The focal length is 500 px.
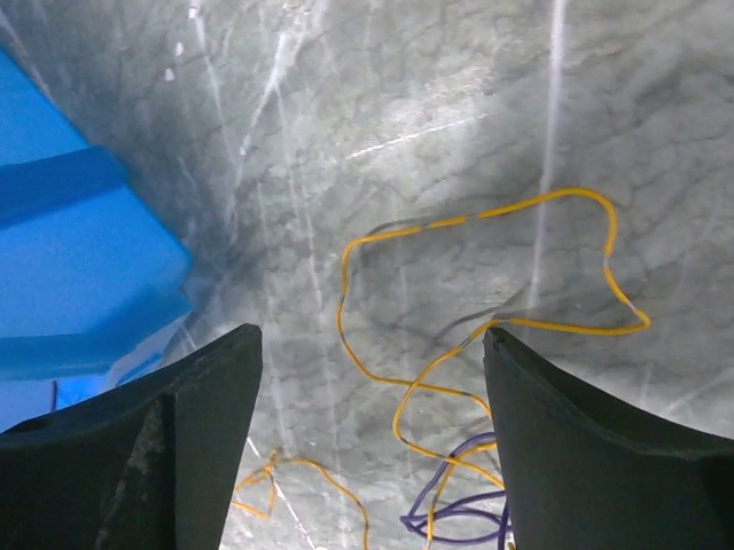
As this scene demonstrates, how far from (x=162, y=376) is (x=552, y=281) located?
0.323ft

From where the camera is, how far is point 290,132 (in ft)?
0.506

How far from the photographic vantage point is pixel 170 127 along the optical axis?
7.06 inches

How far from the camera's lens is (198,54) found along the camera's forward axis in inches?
6.23

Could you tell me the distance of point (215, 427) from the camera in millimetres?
110

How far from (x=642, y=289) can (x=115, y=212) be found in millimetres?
182

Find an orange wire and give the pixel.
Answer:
(538,325)

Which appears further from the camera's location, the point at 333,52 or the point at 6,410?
the point at 6,410

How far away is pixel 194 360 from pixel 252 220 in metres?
0.078

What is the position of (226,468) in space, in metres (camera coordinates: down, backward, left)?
(0.045, -0.119, 0.033)

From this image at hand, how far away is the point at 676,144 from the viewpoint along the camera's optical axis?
104mm

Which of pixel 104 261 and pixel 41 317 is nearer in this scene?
pixel 41 317

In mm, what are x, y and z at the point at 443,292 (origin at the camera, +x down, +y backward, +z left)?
(5, -153, -24)

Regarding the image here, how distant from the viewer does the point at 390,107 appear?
134 millimetres

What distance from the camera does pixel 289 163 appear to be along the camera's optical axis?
160 millimetres

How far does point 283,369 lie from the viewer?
0.687 feet

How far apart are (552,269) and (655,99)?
1.89 inches

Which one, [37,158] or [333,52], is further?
[37,158]
